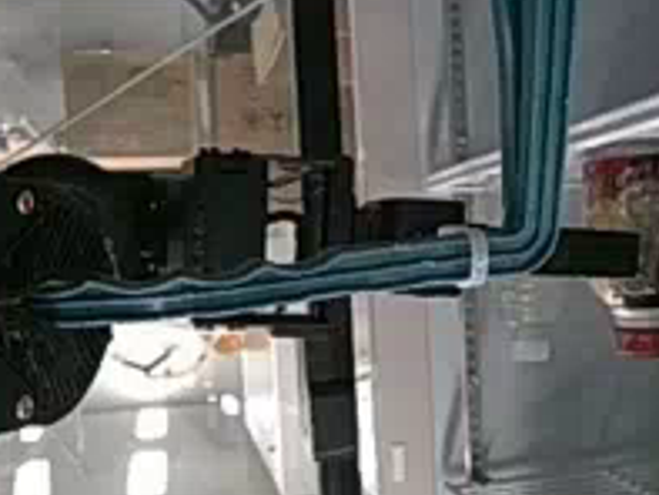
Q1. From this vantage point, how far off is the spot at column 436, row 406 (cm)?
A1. approx. 66.4 cm

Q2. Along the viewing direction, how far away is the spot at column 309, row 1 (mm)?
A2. approx. 639 mm

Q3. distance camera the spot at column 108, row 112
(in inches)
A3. approx. 28.2 in

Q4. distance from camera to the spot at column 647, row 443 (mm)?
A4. approx. 718 mm

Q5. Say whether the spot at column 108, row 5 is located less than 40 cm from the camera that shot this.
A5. no

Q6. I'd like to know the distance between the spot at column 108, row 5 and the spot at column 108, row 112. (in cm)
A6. approx. 10.1 cm

